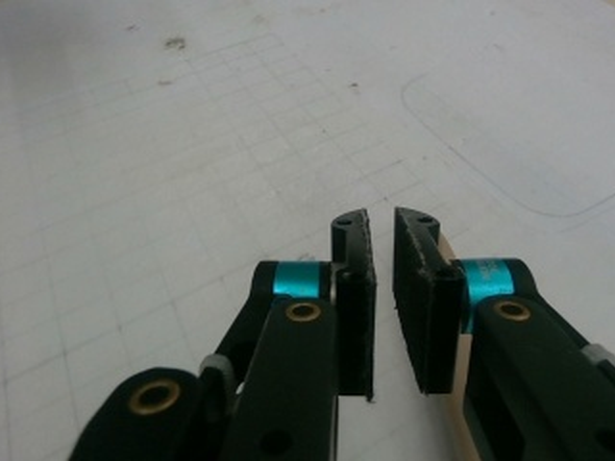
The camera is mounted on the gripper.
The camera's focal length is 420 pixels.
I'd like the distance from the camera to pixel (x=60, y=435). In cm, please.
16.7
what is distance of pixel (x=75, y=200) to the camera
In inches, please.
9.5
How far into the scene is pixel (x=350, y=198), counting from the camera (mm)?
225
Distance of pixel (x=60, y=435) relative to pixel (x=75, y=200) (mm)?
126
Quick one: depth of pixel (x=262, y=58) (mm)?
318
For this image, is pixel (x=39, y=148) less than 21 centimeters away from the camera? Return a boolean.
False
